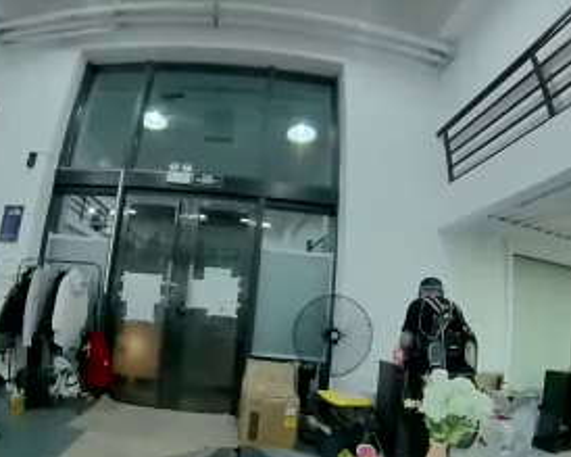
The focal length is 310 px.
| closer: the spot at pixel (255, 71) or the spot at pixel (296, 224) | The spot at pixel (296, 224) |
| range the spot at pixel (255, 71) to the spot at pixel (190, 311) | 368 centimeters |
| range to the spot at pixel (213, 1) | 393 centimeters |
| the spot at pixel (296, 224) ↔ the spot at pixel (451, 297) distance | 222 centimeters |
